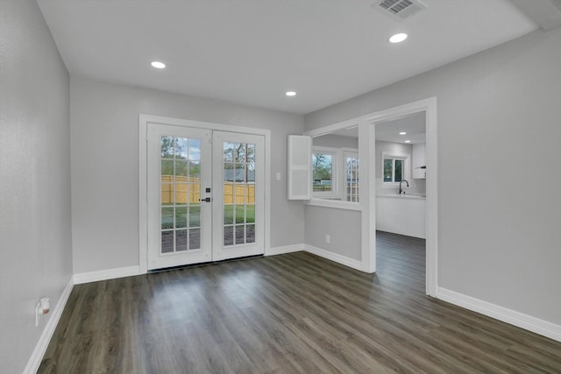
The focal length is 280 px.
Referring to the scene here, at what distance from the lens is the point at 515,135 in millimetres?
2500

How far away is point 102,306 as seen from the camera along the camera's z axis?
2.83 metres

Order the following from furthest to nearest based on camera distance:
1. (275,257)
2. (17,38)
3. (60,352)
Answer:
1. (275,257)
2. (60,352)
3. (17,38)

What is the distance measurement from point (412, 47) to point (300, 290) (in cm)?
282

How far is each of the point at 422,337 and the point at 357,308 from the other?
66 centimetres

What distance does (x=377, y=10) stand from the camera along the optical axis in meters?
2.13

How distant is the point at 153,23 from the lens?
2289 mm

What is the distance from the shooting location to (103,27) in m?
2.36

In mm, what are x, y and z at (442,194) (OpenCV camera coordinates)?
(1753, 86, 3031)

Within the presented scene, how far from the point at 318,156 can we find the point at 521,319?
4.95 meters

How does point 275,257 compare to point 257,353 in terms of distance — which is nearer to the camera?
point 257,353

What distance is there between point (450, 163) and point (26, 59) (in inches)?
145

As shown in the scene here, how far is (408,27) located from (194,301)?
3288 millimetres

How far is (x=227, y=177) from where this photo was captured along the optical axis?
14.7 ft

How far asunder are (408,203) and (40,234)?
6.64 meters

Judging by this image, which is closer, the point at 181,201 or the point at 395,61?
the point at 395,61

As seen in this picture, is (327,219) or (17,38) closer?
(17,38)

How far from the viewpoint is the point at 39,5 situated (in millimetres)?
2064

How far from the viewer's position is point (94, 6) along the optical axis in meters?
2.09

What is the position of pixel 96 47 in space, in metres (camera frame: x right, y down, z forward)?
(-1.78, -1.35, 2.71)

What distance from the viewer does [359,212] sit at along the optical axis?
4102 mm

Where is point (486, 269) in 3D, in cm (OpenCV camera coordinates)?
(198, 79, 269)

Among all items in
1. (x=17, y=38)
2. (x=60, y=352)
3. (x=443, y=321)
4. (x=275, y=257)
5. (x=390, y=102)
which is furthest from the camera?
(x=275, y=257)
